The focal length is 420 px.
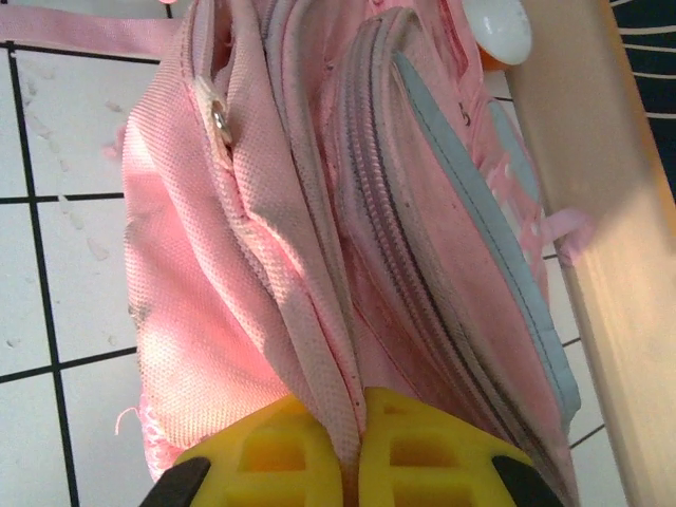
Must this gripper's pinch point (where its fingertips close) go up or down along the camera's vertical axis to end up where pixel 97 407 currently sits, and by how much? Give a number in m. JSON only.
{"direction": "down", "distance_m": 0.052}

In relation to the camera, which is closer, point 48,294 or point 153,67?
point 48,294

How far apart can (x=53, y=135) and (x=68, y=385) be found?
15.2 cm

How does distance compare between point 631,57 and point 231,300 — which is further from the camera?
point 631,57

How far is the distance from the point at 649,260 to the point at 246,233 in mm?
509

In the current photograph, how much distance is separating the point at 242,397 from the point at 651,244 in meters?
0.504

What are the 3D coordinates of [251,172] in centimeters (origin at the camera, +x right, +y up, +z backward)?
(-1.6, 1.6, -7.6)

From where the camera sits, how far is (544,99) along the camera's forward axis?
20.10 inches

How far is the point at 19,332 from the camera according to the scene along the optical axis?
0.229m

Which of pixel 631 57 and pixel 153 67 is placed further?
pixel 631 57

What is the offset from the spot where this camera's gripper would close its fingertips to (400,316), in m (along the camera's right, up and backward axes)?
(0.013, 0.020, -0.007)

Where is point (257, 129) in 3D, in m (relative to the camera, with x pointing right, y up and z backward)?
(-0.016, 0.025, -0.081)

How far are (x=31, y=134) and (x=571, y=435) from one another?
54.4 centimetres

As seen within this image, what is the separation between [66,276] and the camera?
0.246 metres

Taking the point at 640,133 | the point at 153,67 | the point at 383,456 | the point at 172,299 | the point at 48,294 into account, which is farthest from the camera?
the point at 640,133

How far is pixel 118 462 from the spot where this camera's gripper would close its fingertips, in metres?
0.212

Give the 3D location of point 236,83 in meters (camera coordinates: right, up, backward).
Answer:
(-0.020, 0.035, -0.084)

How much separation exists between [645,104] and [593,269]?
185mm

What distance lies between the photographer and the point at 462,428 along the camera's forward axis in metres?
0.070

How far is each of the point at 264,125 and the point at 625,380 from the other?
549mm

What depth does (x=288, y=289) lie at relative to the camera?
0.235ft

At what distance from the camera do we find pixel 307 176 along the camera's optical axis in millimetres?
86

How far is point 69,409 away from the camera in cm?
23.3

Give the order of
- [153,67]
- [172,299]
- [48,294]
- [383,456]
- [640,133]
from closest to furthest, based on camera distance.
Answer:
[383,456]
[172,299]
[48,294]
[153,67]
[640,133]

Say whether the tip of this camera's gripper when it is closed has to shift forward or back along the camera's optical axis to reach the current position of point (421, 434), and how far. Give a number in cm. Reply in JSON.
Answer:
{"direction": "back", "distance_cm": 2.3}

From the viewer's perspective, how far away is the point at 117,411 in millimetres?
244

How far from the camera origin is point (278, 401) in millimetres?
82
